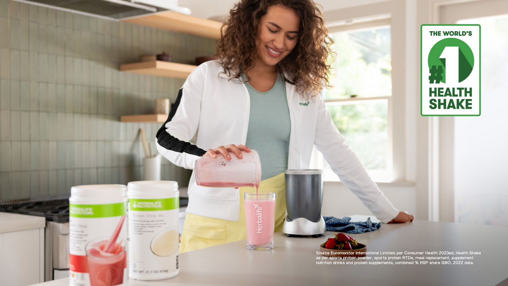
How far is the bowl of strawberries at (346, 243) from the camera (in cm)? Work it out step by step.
Edge pixels: (320, 245), (366, 246)
True span: about 10.6 cm
Apparent span = sqrt((366 - 320)^2 + (246 - 245)^2) = 46 px
Focal length: about 460 px
Distance from the camera = focal length * true span / apparent span = 460 * 10.6 / 46 = 106.0 cm
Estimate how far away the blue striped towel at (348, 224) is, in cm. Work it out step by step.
Edge pixels: (325, 224), (380, 226)
True span: about 16.9 cm
Apparent span = sqrt((380 - 325)^2 + (226 - 224)^2) = 55 px
Distance from the camera = focal length * true span / apparent span = 460 * 16.9 / 55 = 141.3 cm
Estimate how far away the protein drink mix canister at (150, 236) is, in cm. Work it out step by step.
Edge pixels: (153, 180), (153, 280)
True span: about 17.3 cm
Apparent span = 280 - 180 = 100 px
Distance from the camera = focal length * true span / apparent span = 460 * 17.3 / 100 = 79.6 cm
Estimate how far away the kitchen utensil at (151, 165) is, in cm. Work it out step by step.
Edge pixels: (157, 154), (157, 180)
True span: about 18.7 cm
Apparent span = 180 - 154 = 26 px
Distance from the camera = focal length * true span / apparent span = 460 * 18.7 / 26 = 330.8 cm
